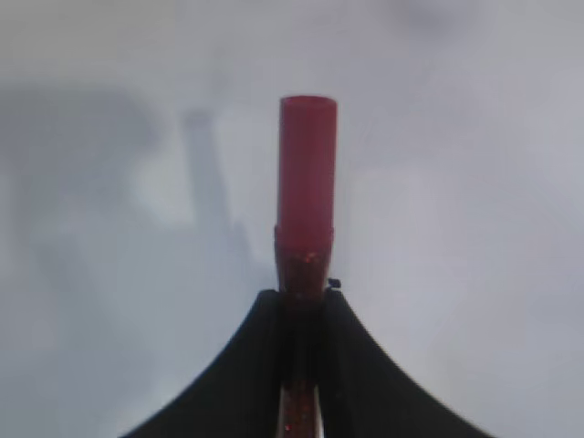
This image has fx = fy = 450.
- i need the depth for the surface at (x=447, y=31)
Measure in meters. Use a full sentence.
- The camera sees the surface at (x=447, y=31) at a depth of 0.210 m.
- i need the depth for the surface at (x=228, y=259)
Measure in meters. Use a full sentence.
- The camera sees the surface at (x=228, y=259) at a depth of 0.201 m.
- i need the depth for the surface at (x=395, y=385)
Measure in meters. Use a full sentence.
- The camera sees the surface at (x=395, y=385) at a depth of 0.076 m.
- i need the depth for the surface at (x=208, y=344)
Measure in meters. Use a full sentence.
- The camera sees the surface at (x=208, y=344) at a depth of 0.199 m.
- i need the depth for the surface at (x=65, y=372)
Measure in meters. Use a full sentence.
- The camera sees the surface at (x=65, y=372) at a depth of 0.195 m.
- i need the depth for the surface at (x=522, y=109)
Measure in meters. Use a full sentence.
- The camera sees the surface at (x=522, y=109) at a depth of 0.210 m.
